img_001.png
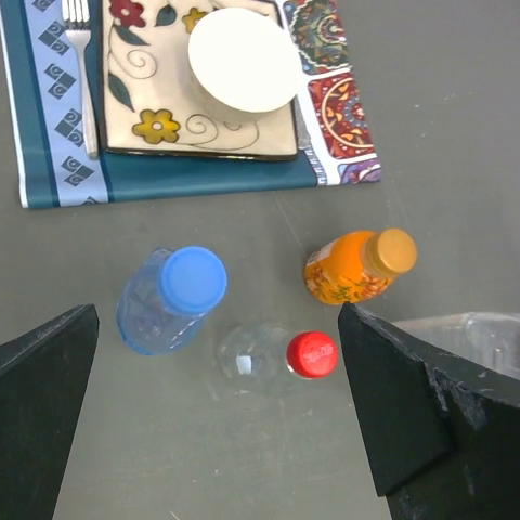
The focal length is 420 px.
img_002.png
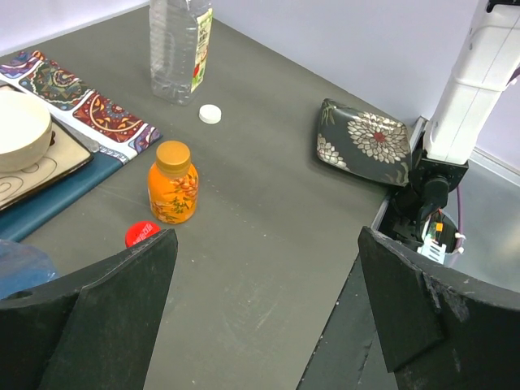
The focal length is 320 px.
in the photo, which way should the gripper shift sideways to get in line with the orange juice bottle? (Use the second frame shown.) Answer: Left.
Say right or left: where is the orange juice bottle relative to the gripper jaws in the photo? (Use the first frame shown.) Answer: Right.
